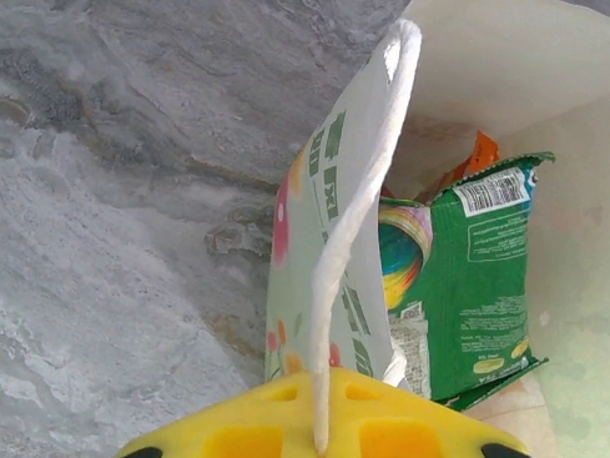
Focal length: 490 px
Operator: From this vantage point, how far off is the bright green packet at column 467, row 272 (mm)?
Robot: 231mm
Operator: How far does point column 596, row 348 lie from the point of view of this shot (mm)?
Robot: 257mm
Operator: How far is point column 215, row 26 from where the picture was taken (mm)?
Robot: 401mm
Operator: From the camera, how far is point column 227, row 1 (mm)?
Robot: 409mm
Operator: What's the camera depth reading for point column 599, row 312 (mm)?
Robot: 260mm
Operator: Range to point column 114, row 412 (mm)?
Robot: 336mm
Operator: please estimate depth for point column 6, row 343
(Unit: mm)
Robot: 321mm
